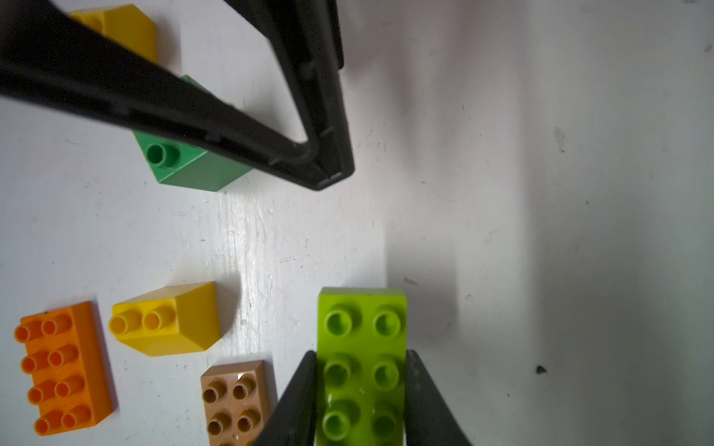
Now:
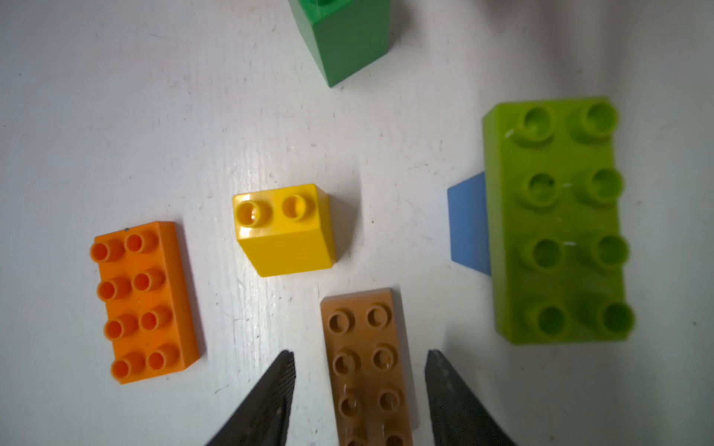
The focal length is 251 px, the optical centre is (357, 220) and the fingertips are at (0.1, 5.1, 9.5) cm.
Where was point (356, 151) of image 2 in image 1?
[237, 246]
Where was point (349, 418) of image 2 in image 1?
out of view
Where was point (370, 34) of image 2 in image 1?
[230, 165]
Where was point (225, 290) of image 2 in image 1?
[133, 358]
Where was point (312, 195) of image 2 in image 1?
[173, 306]
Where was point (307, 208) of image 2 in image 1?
[165, 320]
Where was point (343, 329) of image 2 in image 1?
[214, 400]
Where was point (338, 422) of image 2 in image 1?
out of view
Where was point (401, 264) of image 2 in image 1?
[273, 340]
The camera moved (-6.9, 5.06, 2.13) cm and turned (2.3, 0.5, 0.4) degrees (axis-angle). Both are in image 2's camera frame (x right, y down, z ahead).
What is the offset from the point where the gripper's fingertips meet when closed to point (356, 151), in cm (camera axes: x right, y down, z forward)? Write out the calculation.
In image 1: (237, 246)
Lens distortion: small
With the camera's turn undone = (237, 246) rotated by (-2.3, -0.5, -0.4) degrees = (234, 257)
Parallax in x = 234 - 356 = -122 px
Pixels from centre = 234 - 357 = -123 px
Depth = (focal length * move right - pixels from centre * move ahead) / parallax = (251 * (-6.9) - (-123) * 2.13) / (-122) = (-1731.9 - (-261.99)) / (-122) = -1469.91 / (-122) = 12.0 cm
Right of the camera ≈ 0.0 cm
Down from the camera ≈ -3.1 cm
Offset = (right, down, depth) - fingertips = (0.0, -3.1, 12.0) - (0.1, 5.1, 9.5) = (-0.1, -8.2, 2.5) cm
Between the fingers? no
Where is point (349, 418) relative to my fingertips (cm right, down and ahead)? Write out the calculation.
In image 1: out of view, so can't triangulate
Estimated depth ≈ 10.7 cm
Right of the camera ≈ -0.3 cm
Down from the camera ≈ 7.9 cm
Offset = (right, down, depth) - fingertips = (-0.3, 7.9, 10.7) - (0.1, 5.1, 9.5) = (-0.4, 2.8, 1.2) cm
Between the fingers? no
